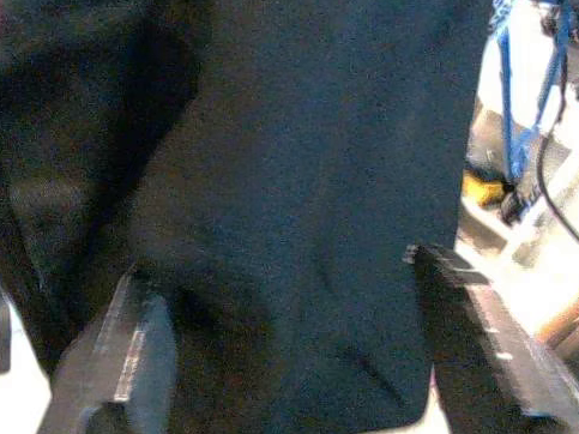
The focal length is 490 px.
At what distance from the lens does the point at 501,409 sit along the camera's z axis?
2.88 inches

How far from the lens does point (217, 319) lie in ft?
0.299

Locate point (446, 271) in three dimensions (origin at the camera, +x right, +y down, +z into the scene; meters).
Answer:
(0.030, 0.010, 0.096)

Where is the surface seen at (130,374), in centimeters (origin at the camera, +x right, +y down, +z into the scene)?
(-2.3, 2.3, 7.0)

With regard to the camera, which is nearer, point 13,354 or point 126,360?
point 126,360

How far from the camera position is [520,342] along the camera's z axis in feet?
0.254

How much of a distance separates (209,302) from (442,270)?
0.150 ft

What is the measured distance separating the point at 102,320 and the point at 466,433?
0.207ft

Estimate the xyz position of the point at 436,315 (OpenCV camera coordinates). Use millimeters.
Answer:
(29, 19, 97)

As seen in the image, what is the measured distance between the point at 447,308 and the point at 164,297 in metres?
0.052

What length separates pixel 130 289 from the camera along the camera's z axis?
85 millimetres

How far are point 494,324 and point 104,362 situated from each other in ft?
0.200

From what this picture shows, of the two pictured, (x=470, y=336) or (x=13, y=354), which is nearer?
(x=470, y=336)

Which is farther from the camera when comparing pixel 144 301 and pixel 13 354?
pixel 13 354

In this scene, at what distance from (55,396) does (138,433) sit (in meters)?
0.013

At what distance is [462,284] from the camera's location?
0.294 feet

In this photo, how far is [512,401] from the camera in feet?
0.234

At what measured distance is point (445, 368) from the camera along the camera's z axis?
3.60 inches

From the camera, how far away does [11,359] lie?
922 mm

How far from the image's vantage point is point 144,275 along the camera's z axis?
0.289ft
